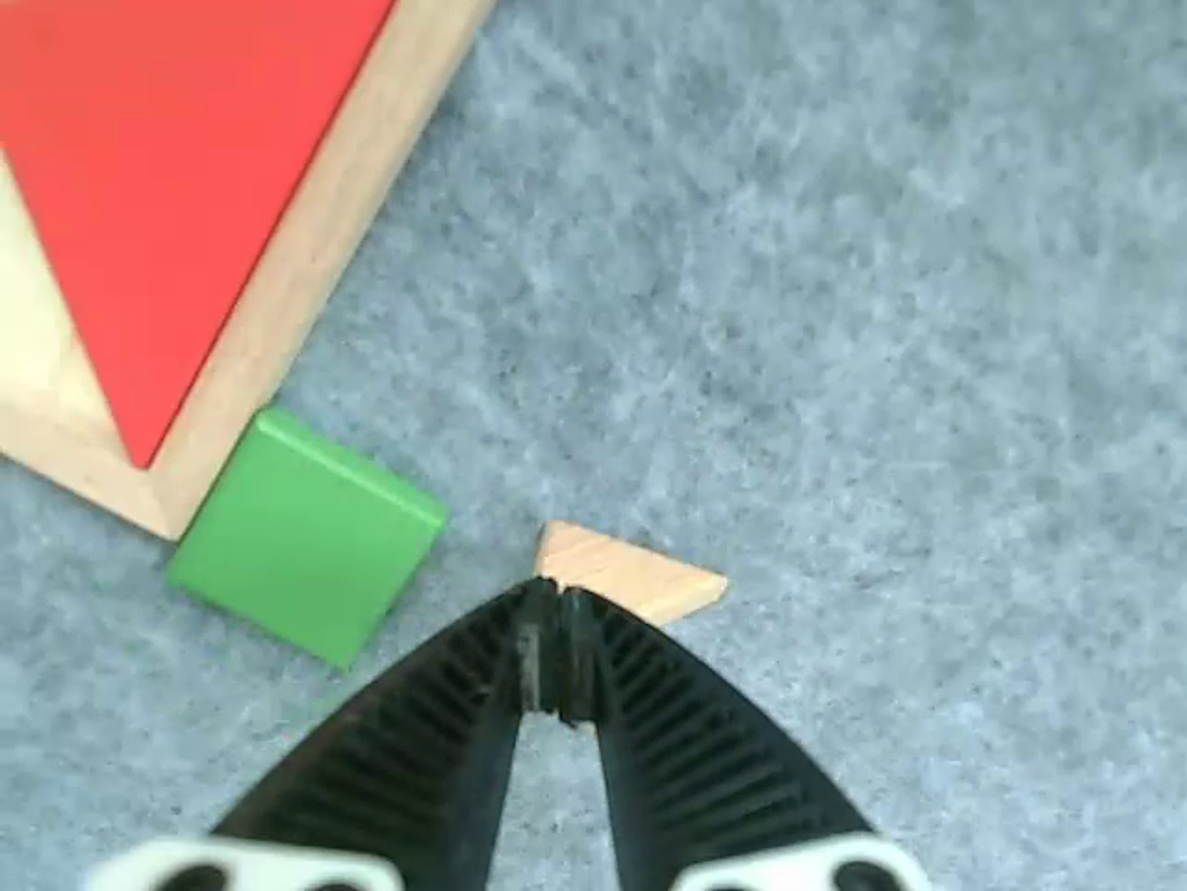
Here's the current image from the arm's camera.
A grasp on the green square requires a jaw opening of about 34 millimetres.
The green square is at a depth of 140 millimetres.
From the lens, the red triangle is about 120 millimetres away.
